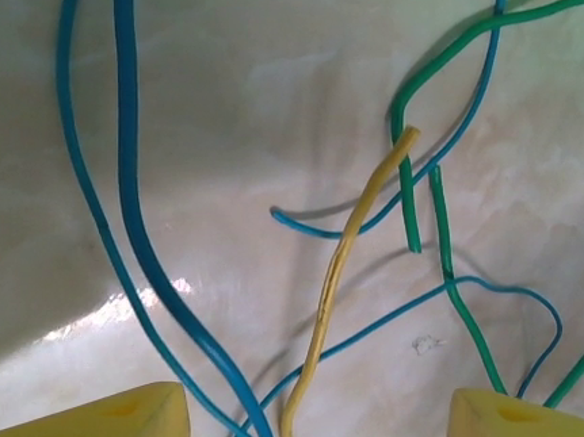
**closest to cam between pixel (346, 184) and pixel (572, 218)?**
Pixel (346, 184).

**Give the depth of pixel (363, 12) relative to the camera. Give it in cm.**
Approx. 11.6 centimetres.

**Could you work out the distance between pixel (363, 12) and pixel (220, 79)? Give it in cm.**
Approx. 3.7 centimetres.

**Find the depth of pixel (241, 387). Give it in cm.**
Approx. 12.7 centimetres.

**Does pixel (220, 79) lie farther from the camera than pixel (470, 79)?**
No.

